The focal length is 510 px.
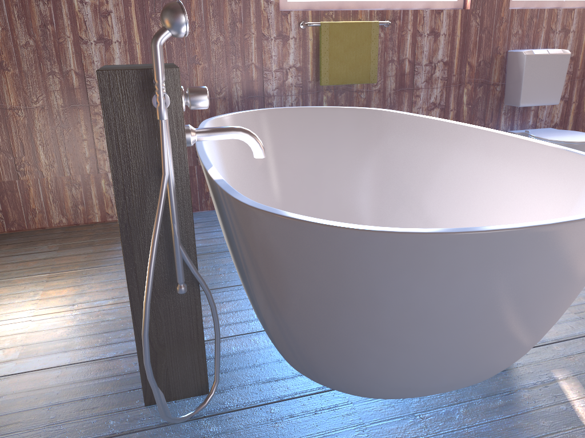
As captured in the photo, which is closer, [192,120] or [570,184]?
[570,184]

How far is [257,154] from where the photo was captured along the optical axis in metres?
1.46

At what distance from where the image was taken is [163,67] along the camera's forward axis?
1131mm

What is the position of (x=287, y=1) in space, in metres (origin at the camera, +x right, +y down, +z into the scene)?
(-0.03, -1.29, 2.99)

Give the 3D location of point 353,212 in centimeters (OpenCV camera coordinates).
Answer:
(33, -4, 270)

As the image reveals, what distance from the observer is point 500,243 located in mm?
1008

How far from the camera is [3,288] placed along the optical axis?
7.31 ft

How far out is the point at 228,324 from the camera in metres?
1.91

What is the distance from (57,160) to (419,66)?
7.52 ft

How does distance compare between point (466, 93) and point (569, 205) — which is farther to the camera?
point (466, 93)

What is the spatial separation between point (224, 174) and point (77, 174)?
1051mm

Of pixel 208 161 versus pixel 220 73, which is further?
pixel 220 73

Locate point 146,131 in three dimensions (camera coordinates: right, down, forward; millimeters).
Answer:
(-359, -215, 1245)

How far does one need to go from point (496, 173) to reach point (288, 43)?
159 centimetres

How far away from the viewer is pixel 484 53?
133 inches

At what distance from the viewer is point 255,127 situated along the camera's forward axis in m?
2.71

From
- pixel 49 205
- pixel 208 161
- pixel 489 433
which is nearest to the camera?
pixel 489 433

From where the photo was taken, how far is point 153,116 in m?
1.24

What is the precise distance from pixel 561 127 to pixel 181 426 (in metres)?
3.48

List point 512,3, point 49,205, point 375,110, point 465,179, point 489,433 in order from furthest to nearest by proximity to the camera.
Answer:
point 512,3 → point 49,205 → point 375,110 → point 465,179 → point 489,433

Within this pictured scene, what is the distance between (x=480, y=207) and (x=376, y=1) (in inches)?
68.0

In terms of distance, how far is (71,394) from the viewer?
155cm

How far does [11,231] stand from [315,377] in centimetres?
227
